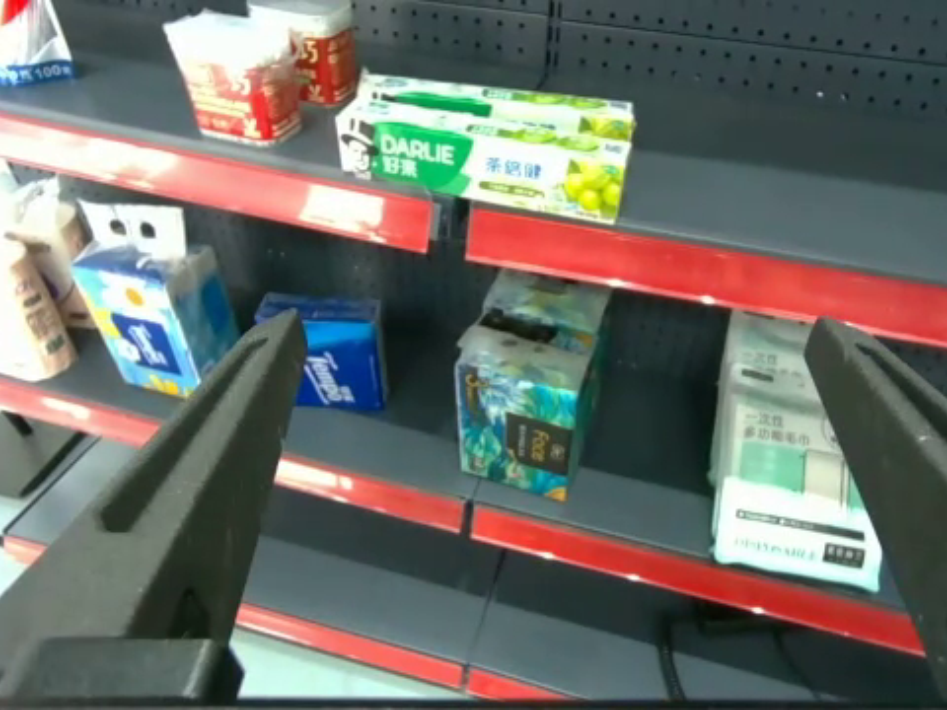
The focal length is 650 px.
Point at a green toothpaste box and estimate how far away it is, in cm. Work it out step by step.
Position in the image: (567, 115)
Opposite edges: (359, 90), (633, 122)
Apparent size = sqrt((633 - 359)**2 + (122 - 90)**2) = 276 px
Physical size ~ 22.0 cm
Depth = focal length * physical size / apparent size = 650 * 22.0 / 276 = 51.8 cm
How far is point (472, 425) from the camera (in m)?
0.73
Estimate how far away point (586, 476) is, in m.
0.81
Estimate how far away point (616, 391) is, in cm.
91.9
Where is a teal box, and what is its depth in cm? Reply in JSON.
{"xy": [154, 298], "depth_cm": 75.6}
